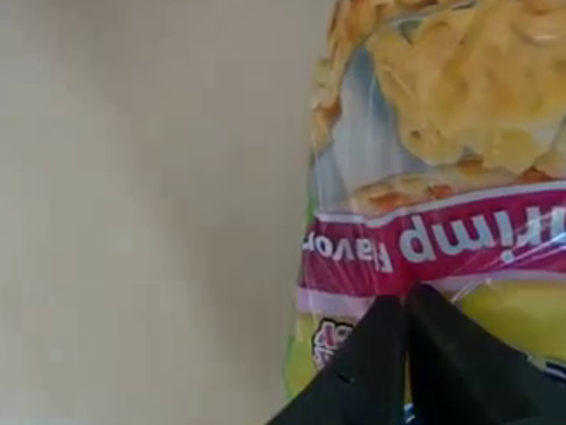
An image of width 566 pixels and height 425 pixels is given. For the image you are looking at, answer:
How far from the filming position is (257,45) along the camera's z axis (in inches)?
4.60

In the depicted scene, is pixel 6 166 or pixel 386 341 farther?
pixel 6 166

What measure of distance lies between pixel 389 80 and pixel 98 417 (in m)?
0.097

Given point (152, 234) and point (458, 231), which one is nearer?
point (458, 231)

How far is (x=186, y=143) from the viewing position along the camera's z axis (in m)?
0.123

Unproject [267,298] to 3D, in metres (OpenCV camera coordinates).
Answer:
(-0.003, 0.019, 0.122)

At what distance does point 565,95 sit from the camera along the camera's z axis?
93mm

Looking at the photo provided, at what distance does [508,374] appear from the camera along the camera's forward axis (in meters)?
0.068

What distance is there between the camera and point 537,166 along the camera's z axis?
0.096 metres

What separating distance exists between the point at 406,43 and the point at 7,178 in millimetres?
93

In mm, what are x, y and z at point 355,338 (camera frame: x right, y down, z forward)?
(11, 19, 84)

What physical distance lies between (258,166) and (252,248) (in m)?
0.018

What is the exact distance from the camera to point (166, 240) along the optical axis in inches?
4.95

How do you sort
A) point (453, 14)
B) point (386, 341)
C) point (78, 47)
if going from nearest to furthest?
1. point (386, 341)
2. point (453, 14)
3. point (78, 47)

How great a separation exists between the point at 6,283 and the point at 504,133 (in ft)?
0.377

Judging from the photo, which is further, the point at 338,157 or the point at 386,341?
the point at 338,157

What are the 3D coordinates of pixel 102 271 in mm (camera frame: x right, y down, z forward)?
(-40, 13, 130)

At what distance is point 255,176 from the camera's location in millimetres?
120

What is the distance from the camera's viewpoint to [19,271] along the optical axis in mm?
135

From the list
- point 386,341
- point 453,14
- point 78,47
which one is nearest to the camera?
point 386,341

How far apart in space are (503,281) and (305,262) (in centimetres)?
4.1

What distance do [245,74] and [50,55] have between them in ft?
0.147

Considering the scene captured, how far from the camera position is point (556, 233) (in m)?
0.093
